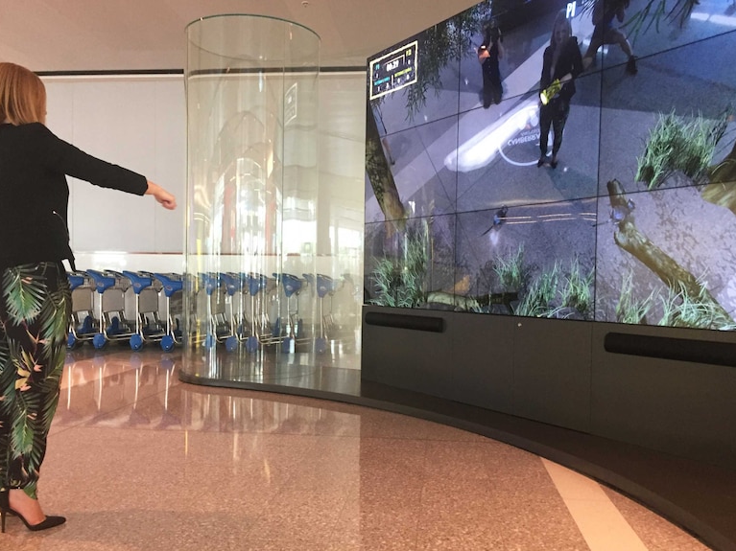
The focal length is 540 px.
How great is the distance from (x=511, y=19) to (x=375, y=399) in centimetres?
274

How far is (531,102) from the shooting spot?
3.49 metres

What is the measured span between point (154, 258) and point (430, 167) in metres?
6.63

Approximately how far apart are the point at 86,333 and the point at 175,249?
247cm

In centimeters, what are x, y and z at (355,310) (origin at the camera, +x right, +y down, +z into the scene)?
(-18, 51, 772)

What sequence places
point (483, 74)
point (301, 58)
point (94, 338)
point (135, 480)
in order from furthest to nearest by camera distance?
1. point (94, 338)
2. point (301, 58)
3. point (483, 74)
4. point (135, 480)

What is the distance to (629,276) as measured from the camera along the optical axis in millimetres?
2908

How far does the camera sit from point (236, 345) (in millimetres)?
4723

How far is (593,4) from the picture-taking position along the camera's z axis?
3.11 metres

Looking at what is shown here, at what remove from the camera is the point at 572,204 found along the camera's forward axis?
3224mm

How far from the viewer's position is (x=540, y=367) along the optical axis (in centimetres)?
328

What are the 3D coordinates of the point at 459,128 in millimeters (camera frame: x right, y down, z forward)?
(667, -1074, 3974)

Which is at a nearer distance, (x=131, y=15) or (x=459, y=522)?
(x=459, y=522)

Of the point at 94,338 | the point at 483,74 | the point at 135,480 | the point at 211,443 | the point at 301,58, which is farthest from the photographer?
the point at 94,338

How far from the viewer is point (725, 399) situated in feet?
8.07

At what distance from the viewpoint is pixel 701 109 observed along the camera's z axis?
2617 millimetres

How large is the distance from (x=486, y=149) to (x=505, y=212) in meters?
0.49

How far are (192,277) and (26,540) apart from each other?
310 centimetres

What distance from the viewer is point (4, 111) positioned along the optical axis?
1836mm

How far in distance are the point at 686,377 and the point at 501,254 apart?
4.44 ft

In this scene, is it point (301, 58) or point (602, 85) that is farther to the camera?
point (301, 58)

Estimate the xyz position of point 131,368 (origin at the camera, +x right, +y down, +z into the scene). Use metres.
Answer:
(-2.46, 0.97, 5.60)

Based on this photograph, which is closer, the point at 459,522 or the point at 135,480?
the point at 459,522
